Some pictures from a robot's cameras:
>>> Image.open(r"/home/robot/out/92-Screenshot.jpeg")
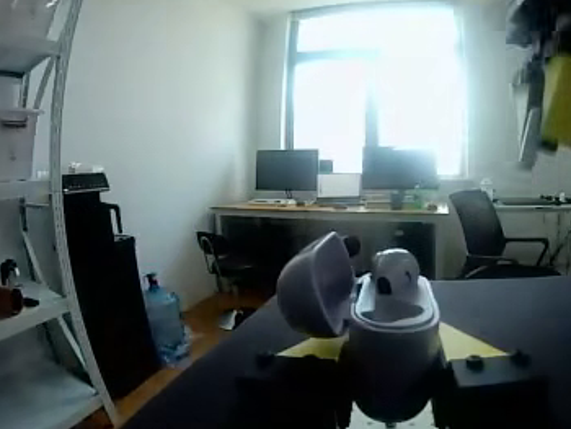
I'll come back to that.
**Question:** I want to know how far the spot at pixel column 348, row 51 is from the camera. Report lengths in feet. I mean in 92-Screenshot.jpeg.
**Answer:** Its depth is about 8.8 feet.

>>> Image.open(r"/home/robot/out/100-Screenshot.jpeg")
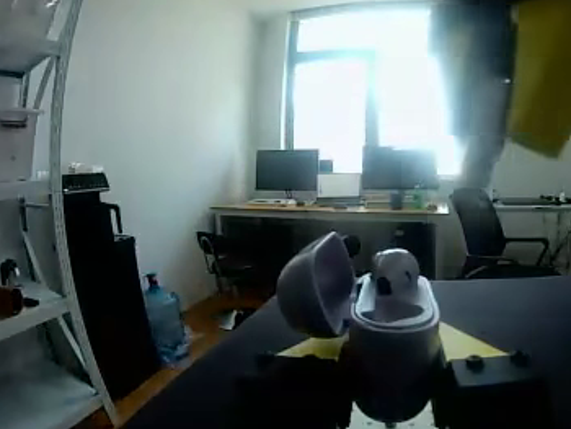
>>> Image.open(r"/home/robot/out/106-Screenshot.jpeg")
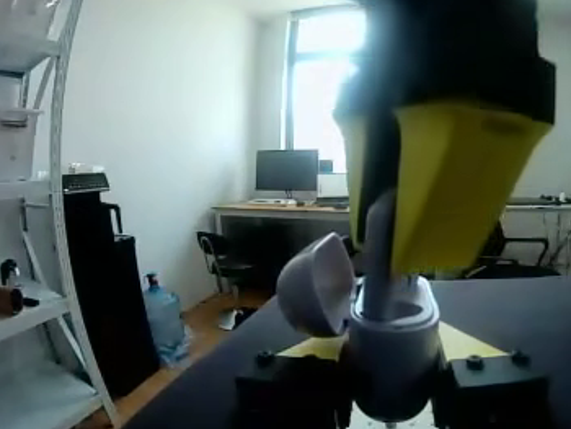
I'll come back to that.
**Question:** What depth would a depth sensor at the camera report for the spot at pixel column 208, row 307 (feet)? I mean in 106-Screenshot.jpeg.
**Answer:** Roughly 8.1 feet.

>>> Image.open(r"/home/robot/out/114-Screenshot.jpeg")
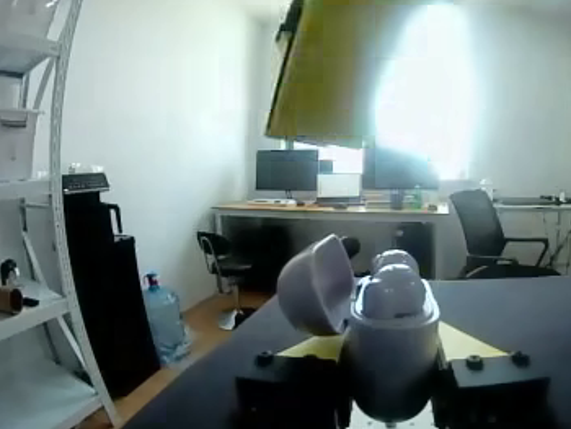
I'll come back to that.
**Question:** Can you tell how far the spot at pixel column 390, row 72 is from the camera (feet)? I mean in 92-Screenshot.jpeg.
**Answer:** It's about 8.4 feet away.

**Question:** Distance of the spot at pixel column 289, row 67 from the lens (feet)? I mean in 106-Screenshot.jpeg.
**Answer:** 9.6 feet or so.

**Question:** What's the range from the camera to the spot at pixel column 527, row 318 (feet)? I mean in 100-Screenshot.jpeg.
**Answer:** It's about 1.4 feet away.

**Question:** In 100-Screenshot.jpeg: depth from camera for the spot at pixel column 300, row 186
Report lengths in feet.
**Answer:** About 8.9 feet.

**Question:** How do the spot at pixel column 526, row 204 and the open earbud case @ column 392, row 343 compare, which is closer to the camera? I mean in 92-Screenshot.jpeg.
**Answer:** I'd say the open earbud case @ column 392, row 343.

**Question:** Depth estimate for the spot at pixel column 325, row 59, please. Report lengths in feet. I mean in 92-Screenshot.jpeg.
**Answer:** 9.2 feet from the camera.

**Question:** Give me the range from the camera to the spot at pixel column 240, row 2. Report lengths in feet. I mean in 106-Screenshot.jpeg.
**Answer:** Roughly 8.6 feet.

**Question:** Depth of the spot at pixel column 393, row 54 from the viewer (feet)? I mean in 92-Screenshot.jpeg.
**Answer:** Estimated at 8.3 feet.

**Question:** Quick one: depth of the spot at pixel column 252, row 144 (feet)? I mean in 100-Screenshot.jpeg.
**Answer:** It's 10.1 feet away.

